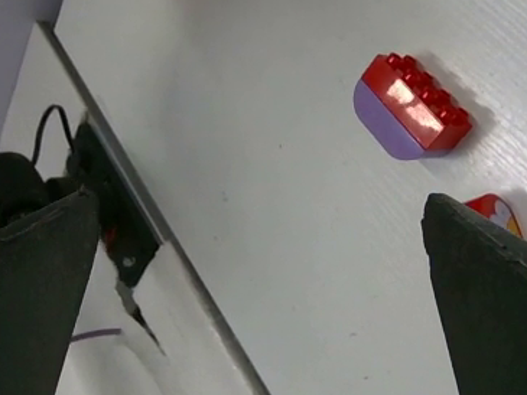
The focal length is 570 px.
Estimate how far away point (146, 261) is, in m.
0.572
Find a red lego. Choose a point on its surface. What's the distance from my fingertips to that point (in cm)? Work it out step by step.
Where the fingertips would meet: at (258, 204), depth ≈ 14.9 cm
Red lego: at (429, 114), depth ≈ 31.5 cm
Forward = object depth − fingertip depth = 31.5 − 14.9 = 16.6 cm
Right of the fingertips ≈ 8.9 cm
Down from the fingertips ≈ -2.9 cm
Distance = √(forward² + right² + down²) = √(16.6² + 8.9² + (-2.9)²) = 19.1 cm
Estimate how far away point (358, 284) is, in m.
0.392
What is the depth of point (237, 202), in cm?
48.3
